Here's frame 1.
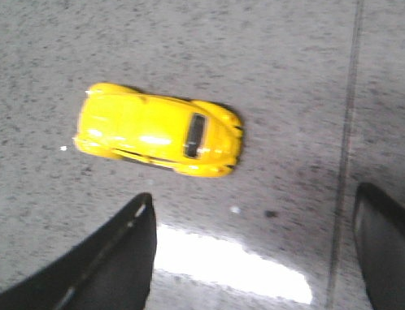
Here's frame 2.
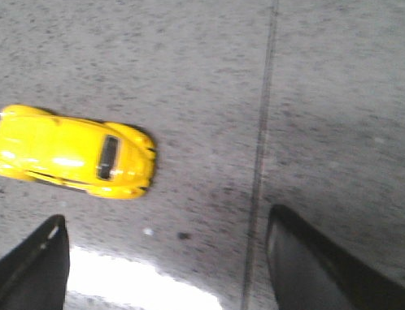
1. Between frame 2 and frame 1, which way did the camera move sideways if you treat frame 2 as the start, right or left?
left
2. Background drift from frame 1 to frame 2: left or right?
left
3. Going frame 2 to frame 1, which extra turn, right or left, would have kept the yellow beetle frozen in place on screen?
right
